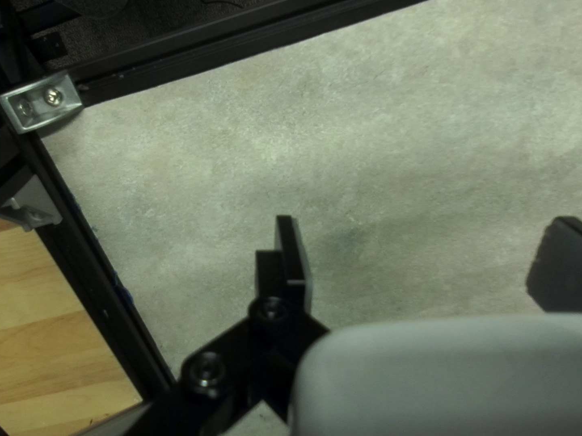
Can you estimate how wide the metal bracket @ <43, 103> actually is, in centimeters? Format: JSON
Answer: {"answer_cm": 2.1}
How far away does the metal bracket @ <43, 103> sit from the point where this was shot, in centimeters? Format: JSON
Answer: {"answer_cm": 21.4}
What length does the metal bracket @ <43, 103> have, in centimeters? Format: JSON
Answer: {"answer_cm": 3.5}
